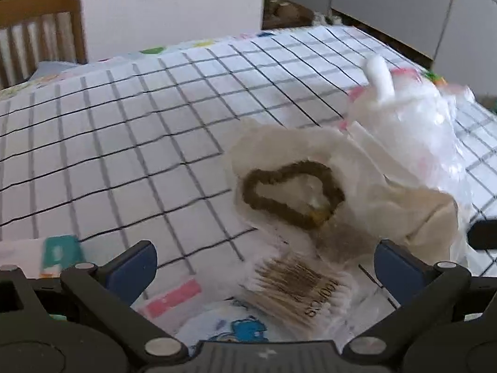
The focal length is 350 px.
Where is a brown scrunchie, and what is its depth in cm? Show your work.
Pixel: (312, 221)
Opposite edges: (252, 171), (337, 207)
Apparent size = √((337 - 252)² + (207 - 171)²) = 92 px
Real size ≈ 7.5 cm
Distance = focal length × real size / apparent size = 350 × 7.5 / 92 = 28.5 cm
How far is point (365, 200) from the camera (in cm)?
26.8
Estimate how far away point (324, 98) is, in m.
0.430
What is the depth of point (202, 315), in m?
0.206
